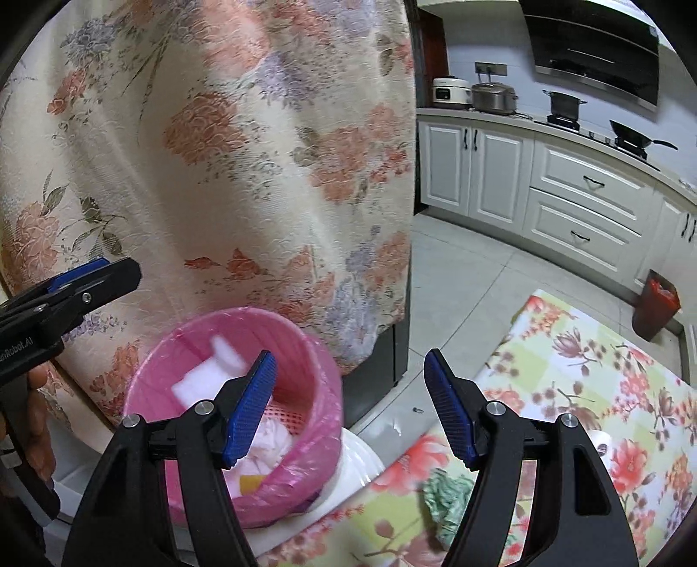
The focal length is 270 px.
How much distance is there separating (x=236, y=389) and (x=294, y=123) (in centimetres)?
29.1

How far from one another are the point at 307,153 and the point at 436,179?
5.130 feet

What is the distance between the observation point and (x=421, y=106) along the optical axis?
5.429 feet

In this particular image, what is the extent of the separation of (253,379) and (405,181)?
0.43 m

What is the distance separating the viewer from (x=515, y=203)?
1275 mm

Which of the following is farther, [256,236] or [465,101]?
[465,101]

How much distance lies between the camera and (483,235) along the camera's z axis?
1588 mm

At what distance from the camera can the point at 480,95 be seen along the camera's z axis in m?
1.15

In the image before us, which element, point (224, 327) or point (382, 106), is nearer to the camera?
point (224, 327)

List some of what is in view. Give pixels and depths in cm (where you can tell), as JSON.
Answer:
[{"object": "white roll", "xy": [603, 441]}, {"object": "floral tablecloth", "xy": [588, 371]}, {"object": "bin", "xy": [305, 349], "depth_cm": 24.7}]

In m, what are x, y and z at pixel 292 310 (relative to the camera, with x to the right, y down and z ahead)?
(-0.074, 0.028, 0.335)

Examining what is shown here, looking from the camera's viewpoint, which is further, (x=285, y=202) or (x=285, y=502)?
(x=285, y=202)

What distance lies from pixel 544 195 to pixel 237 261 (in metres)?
1.52

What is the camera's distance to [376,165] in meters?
0.39

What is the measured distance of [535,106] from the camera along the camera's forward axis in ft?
3.75

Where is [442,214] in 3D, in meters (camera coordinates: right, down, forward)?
(0.649, -0.521, 1.771)

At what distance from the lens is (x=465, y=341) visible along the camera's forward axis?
1009 millimetres

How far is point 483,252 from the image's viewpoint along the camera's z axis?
4.751ft
